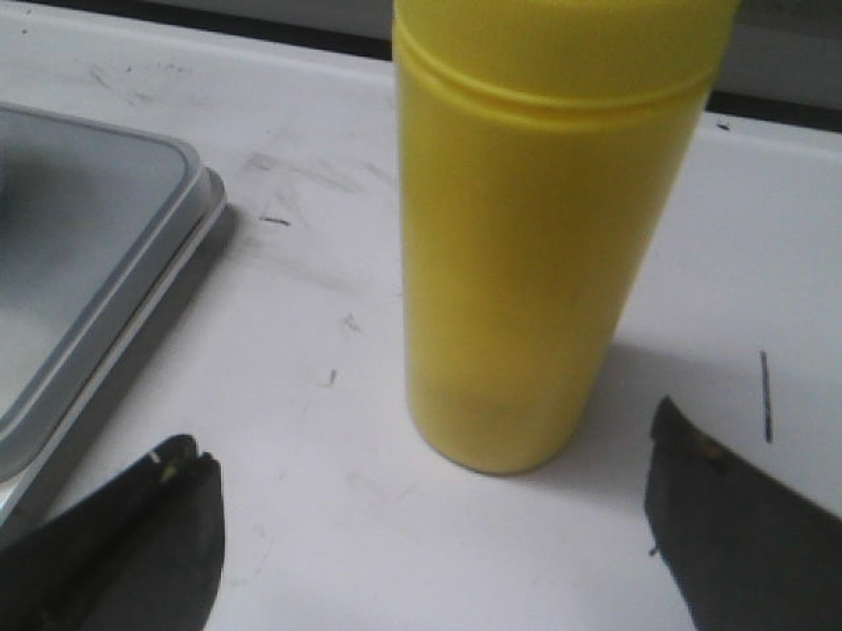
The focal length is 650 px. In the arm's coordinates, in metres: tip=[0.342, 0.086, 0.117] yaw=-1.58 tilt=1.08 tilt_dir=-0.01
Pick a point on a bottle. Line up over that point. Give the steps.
Bottle: pixel (547, 112)
Going straight down, the gripper lands at: (434, 629)
Offset right in the image ≈ 0.020 m
Offset up in the image ≈ 0.043 m
Image right, in the arm's axes = (cos(yaw), sin(yaw)) = (cos(-1.58), sin(-1.58)) = (-0.009, -1.000)
Image up, in the arm's axes = (-sin(yaw), cos(yaw)) = (1.000, -0.009)
Move = offset right × image right + offset up × image up = 0.020 × (-0.009, -1.000) + 0.043 × (1.000, -0.009) = (0.043, -0.020) m
New position = tip + move = (0.342, 0.086) + (0.043, -0.020) = (0.385, 0.066) m
Distance to move = √(0.043² + (-0.020)²) = 0.047 m
Lined up before the move (within 0.02 m)? 0.047 ≥ 0.02, so no
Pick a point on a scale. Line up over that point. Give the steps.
Scale: pixel (109, 207)
Going straight down, the gripper lands at: (434, 629)
Offset right in the image ≈ -0.118 m
Offset up in the image ≈ 0.136 m
Image right, in the arm's axes = (cos(yaw), sin(yaw)) = (cos(-1.58), sin(-1.58)) = (-0.009, -1.000)
Image up, in the arm's axes = (-sin(yaw), cos(yaw)) = (1.000, -0.009)
Move = offset right × image right + offset up × image up = -0.118 × (-0.009, -1.000) + 0.136 × (1.000, -0.009) = (0.137, 0.117) m
New position = tip + move = (0.342, 0.086) + (0.137, 0.117) = (0.479, 0.203) m
Distance to move = √(0.137² + 0.117²) = 0.180 m
Lined up before the move (within 0.02 m)? 0.180 ≥ 0.02, so no
